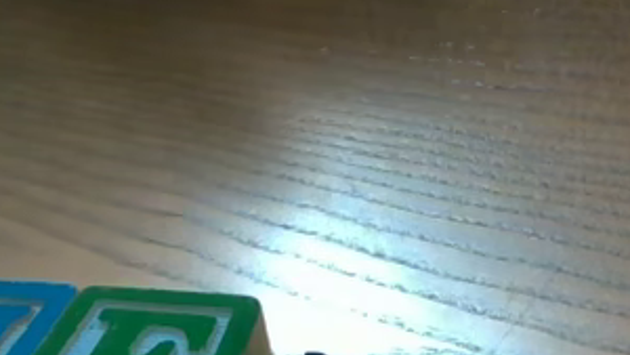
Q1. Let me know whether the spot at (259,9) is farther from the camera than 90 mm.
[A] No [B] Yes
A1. B

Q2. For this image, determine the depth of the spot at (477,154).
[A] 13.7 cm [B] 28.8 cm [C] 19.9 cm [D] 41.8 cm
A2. C

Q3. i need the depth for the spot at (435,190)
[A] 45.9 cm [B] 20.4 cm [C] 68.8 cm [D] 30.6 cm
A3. B

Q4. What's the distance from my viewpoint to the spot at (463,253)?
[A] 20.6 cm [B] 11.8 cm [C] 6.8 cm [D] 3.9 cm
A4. A

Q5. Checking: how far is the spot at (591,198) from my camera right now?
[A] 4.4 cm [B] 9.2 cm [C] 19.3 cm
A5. C

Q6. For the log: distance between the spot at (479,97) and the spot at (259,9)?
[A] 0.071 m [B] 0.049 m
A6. A

